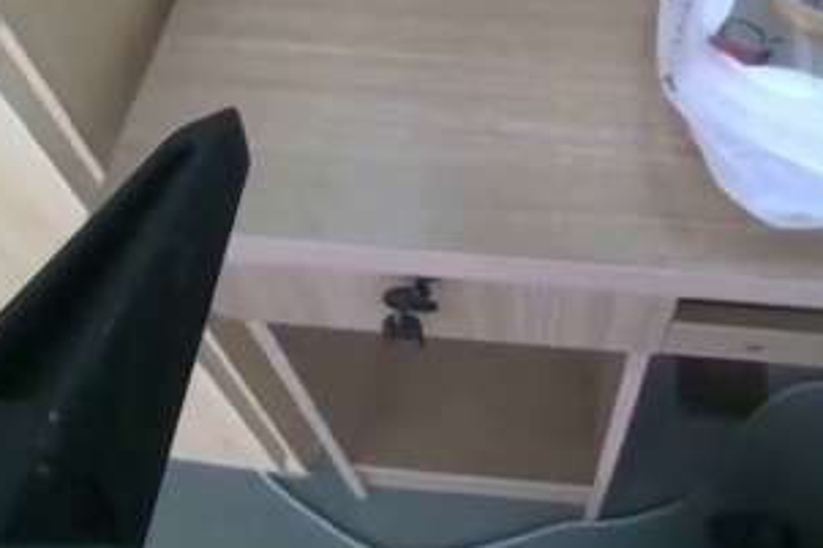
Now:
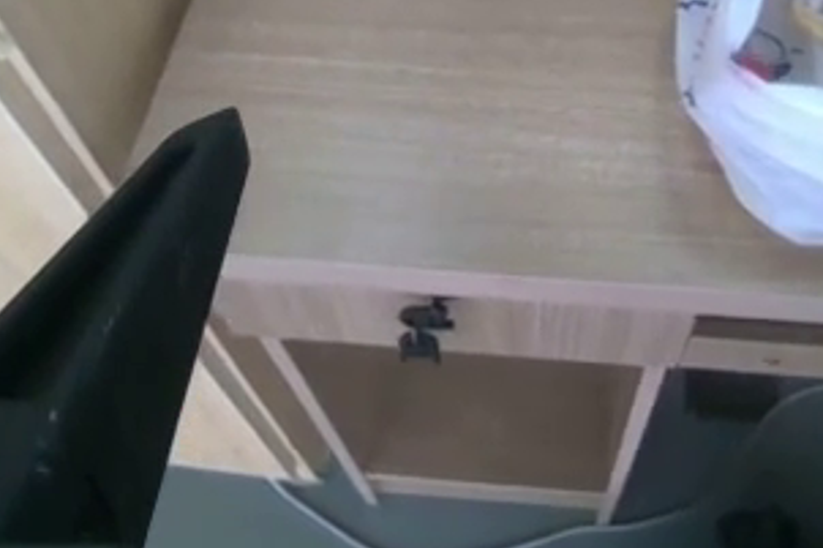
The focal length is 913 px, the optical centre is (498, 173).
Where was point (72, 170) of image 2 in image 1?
[61, 152]
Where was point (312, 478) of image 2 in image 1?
[301, 470]
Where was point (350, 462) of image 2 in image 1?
[338, 453]
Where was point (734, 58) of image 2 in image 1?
[712, 42]
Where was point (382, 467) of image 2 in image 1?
[371, 459]
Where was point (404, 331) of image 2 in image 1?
[388, 313]
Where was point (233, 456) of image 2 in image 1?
[222, 447]
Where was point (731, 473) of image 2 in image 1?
[719, 468]
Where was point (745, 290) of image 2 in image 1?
[723, 271]
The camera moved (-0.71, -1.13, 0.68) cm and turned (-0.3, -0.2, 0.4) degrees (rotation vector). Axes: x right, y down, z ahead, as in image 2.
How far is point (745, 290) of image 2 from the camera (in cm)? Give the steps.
In image 1: (723, 271)
Lens distortion: small
Corrected for the turn = (723, 271) rotated by (0.3, 0.2, -0.4) degrees = (727, 265)
Shift in y = 265 - 290 = -25 px
Pixels from centre = 265 - 173 = 92 px
Depth = (focal length × move down - pixels from centre × move ahead) / shift = (913 × (-1.13) - 92 × 0.68) / (-25) = (-1031.69 - 62.56) / (-25) = -1094.25 / (-25) = 43.8 cm
